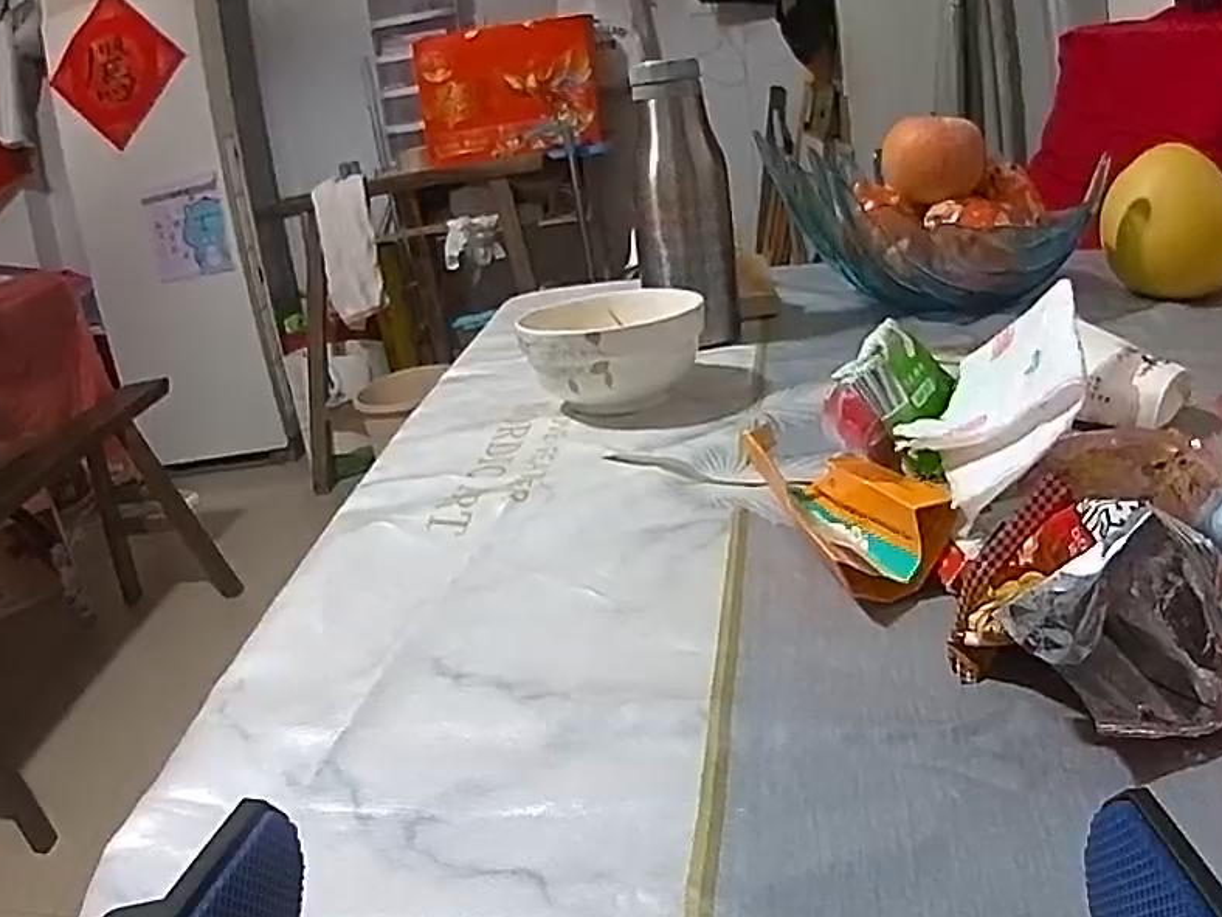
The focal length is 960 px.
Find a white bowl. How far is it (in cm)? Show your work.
Location: (613, 349)
Edges: (530, 365), (700, 337)
Apparent size = sqrt((700 - 530)^2 + (365 - 337)^2) = 172 px
True size: about 10.0 cm
Distance = focal length * true size / apparent size = 960 * 10.0 / 172 = 55.8 cm
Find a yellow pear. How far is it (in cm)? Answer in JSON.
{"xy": [1173, 230], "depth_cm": 65.3}
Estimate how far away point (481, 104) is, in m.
2.069
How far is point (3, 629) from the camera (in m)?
1.837
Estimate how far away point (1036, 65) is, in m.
2.272
